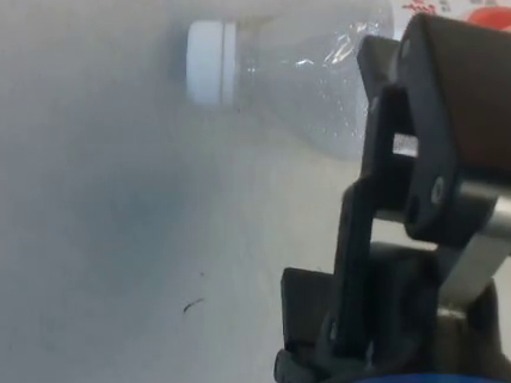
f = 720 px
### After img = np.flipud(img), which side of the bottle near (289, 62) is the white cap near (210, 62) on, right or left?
Left

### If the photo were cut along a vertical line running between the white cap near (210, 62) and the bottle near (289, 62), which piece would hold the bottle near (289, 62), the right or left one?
Right

